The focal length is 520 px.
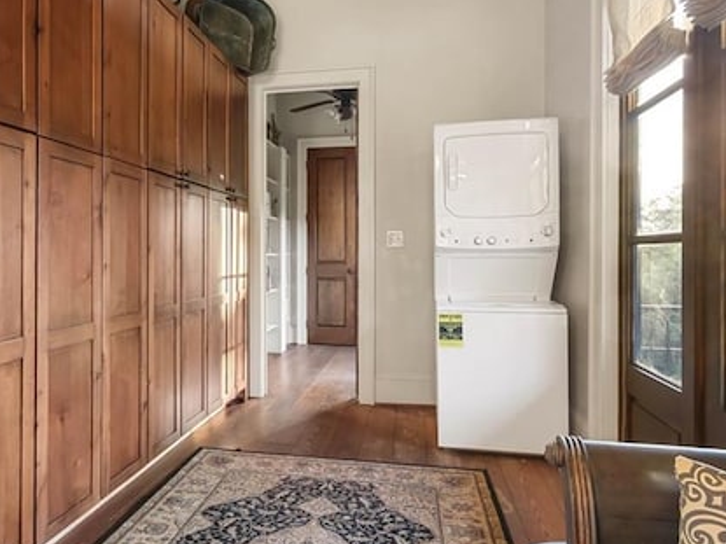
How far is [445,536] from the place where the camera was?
6.32 ft

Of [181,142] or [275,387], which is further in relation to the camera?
[275,387]

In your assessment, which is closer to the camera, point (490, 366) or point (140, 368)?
point (140, 368)

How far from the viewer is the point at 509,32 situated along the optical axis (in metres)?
3.60

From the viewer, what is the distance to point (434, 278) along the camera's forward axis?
330cm

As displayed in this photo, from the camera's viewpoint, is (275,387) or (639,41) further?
(275,387)

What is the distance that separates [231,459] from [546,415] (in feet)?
5.32

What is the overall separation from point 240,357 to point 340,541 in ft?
6.40

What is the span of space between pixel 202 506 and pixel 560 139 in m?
2.73

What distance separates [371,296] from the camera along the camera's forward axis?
145 inches

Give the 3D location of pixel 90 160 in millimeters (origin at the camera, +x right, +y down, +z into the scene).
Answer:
(-1041, -425, 1883)

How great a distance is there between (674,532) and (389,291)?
9.52 ft

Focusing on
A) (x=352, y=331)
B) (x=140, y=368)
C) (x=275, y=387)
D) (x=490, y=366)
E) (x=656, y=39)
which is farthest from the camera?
(x=352, y=331)

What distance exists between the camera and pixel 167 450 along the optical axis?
8.30 ft

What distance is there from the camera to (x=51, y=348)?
5.49 ft

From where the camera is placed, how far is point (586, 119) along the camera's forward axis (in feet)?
9.10

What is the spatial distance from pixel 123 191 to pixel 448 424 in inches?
77.8

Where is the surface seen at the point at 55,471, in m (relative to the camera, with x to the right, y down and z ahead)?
(-1.07, 0.70, 1.69)

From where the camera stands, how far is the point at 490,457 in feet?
9.09

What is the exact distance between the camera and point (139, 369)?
2251mm

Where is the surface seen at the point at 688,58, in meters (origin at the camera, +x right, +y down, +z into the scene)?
(1.09, -0.73, 1.93)

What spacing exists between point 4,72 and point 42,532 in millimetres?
1483

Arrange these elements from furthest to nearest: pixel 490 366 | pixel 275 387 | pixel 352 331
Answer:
pixel 352 331 > pixel 275 387 > pixel 490 366
